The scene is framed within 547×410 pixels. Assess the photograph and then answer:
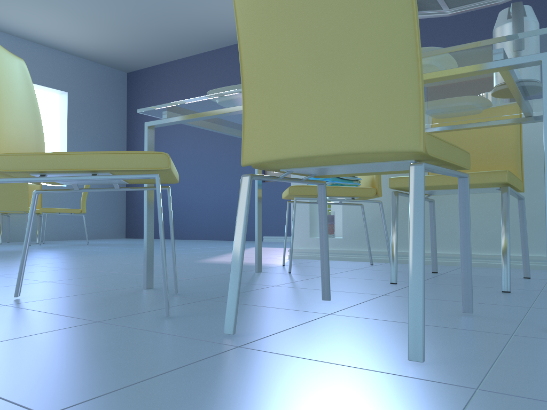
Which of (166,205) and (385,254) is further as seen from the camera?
(166,205)

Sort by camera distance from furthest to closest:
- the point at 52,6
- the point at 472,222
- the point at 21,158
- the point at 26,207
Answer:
the point at 52,6, the point at 26,207, the point at 472,222, the point at 21,158

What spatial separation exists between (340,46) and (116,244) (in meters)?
4.63

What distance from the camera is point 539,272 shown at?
2051mm

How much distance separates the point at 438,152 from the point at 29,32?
6.10 meters

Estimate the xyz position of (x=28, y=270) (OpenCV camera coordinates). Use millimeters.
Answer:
(-1141, 304, 2201)

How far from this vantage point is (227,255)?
10.4ft

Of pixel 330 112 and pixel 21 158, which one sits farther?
pixel 21 158

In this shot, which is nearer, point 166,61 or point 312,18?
point 312,18

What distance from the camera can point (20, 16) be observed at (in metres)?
5.21

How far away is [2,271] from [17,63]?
118 centimetres

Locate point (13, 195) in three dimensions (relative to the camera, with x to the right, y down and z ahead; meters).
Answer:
(-2.34, -0.09, 4.26)

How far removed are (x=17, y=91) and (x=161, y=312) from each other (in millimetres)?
707

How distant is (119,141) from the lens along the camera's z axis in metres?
7.02

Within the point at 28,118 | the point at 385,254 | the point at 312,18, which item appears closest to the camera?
the point at 312,18

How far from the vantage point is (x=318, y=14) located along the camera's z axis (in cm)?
83

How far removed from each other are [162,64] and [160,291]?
230 inches

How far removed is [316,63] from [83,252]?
3.22 meters

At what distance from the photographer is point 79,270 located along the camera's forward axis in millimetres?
2170

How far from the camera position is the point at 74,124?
6404 mm

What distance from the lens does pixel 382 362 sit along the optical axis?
73 cm

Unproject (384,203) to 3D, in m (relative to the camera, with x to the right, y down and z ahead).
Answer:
(0.61, -0.01, 2.59)

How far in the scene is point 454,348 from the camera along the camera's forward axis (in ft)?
2.66
